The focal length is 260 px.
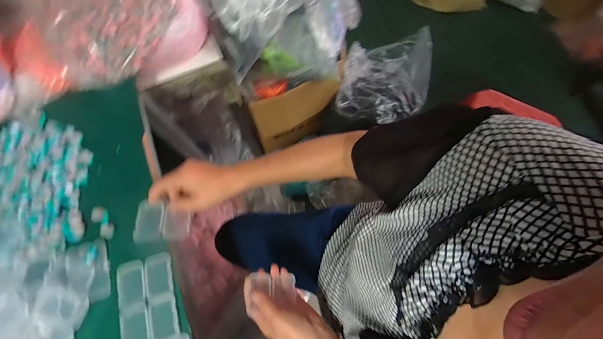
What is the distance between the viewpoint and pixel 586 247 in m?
0.145

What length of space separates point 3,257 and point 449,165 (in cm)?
58.2

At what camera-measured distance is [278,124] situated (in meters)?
1.029

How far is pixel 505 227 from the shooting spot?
17.7 centimetres

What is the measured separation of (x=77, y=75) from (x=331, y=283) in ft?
1.930

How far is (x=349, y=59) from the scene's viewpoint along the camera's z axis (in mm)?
1019

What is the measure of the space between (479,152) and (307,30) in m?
0.703

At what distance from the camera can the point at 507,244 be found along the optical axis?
174 millimetres

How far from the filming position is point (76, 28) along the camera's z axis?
46.0cm

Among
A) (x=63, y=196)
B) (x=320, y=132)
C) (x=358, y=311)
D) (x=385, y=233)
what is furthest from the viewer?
(x=320, y=132)

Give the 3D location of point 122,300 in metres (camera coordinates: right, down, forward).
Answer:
(-0.256, 0.188, 0.369)

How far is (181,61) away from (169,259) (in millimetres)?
441

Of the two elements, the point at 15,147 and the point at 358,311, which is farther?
the point at 15,147

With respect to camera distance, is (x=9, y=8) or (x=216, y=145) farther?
(x=216, y=145)

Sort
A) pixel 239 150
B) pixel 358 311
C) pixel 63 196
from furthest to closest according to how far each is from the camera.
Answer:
pixel 239 150, pixel 63 196, pixel 358 311

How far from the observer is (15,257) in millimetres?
372

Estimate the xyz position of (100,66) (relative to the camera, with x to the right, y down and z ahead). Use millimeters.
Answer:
(-369, -190, 473)

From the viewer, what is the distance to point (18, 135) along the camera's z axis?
0.430m

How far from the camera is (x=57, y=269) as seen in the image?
375 millimetres

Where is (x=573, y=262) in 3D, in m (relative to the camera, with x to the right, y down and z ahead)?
(0.158, 0.054, 0.149)

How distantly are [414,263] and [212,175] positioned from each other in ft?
0.934

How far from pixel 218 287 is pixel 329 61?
2.854 ft

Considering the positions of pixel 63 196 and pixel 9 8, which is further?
pixel 9 8
